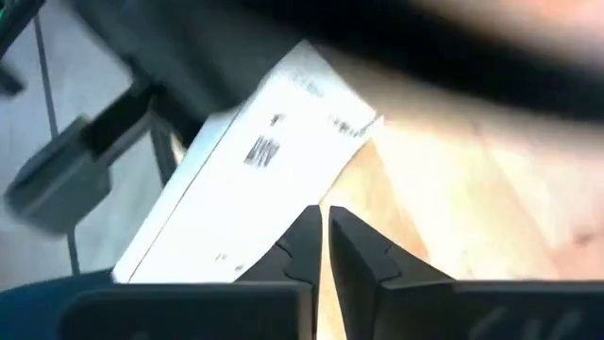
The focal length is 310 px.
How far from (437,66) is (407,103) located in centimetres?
2.3

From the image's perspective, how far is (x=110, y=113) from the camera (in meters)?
0.118

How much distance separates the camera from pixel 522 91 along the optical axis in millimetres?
139

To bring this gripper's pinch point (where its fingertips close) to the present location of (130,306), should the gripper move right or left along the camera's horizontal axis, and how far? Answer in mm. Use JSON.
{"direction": "left", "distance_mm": 29}

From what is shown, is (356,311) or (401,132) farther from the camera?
(401,132)

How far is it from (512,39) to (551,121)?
0.140ft

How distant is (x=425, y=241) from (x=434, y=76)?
0.083m

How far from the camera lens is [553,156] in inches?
5.18

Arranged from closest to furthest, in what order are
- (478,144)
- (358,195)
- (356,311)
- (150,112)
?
(356,311) → (150,112) → (478,144) → (358,195)

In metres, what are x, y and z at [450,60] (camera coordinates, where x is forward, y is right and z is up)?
(0.155, 0.076, 0.055)

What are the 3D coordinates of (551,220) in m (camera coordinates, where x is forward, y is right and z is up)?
(0.129, 0.107, -0.021)

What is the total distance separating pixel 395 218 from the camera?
15.7 cm

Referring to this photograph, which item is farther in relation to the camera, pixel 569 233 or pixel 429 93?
pixel 429 93

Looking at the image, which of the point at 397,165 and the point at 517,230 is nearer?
the point at 517,230

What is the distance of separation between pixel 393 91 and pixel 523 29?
6.3cm

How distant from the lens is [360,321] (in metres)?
0.073

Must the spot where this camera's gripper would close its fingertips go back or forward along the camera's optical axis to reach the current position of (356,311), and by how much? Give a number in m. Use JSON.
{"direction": "back", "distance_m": 0.034}

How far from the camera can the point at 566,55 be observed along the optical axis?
0.134 meters

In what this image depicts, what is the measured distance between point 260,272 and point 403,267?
30mm

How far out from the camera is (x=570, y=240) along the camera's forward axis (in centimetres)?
12.6

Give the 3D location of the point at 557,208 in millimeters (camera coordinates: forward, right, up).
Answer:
(129, 109, -16)

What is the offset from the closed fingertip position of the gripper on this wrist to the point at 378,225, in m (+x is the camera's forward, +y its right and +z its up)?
(0.052, 0.031, -0.010)

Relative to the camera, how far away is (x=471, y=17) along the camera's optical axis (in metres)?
0.153

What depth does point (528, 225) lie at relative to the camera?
0.132 metres

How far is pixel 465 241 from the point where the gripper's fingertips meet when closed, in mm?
76

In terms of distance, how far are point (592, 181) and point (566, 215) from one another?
0.055 feet

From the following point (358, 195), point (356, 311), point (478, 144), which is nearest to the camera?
point (356, 311)
